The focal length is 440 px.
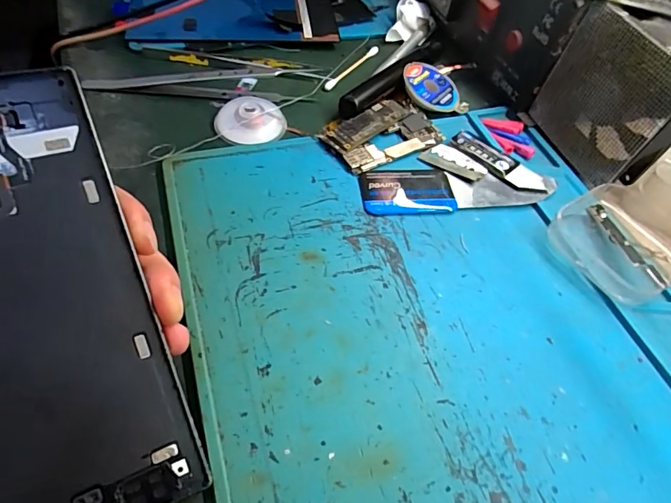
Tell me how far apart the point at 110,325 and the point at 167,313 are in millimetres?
19

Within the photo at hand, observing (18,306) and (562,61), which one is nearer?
(18,306)

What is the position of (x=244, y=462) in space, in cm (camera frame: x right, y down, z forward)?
(-3.5, 8.2, 17.0)

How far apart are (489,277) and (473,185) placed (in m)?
0.07

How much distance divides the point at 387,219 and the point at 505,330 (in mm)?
86

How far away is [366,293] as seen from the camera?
0.722 ft

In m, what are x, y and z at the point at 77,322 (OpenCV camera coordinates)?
(-0.090, 0.025, 0.154)

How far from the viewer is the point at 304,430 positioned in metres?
0.18

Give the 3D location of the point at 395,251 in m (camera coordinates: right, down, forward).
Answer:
(0.032, 0.000, 0.238)

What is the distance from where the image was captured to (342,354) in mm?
200

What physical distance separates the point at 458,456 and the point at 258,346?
9.6cm

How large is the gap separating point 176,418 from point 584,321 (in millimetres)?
195

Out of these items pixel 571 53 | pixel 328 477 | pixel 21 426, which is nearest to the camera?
pixel 21 426

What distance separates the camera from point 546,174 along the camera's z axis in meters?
0.28

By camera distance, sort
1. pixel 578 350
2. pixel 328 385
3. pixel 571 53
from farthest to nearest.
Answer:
pixel 571 53
pixel 578 350
pixel 328 385

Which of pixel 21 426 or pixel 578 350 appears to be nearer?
pixel 21 426

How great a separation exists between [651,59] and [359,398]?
22.4 centimetres

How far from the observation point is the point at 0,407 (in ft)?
0.47

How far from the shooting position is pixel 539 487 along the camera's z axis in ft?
0.57

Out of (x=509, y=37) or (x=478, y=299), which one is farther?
(x=509, y=37)

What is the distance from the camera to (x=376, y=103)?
297 millimetres

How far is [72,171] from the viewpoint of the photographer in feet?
0.53

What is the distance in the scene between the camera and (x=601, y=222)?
25.5cm
